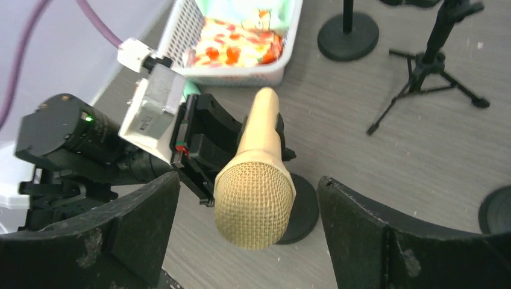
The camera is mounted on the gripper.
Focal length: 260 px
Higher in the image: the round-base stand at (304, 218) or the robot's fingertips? the robot's fingertips
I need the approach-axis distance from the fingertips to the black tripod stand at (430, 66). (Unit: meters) 0.22 meters
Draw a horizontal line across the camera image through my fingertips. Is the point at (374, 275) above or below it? below
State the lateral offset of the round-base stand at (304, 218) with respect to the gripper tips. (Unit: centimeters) 8 centimeters right
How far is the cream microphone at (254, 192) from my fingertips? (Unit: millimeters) 14 millimeters
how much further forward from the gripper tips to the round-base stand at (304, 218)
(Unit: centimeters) 9 centimeters
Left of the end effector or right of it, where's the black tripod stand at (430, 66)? right
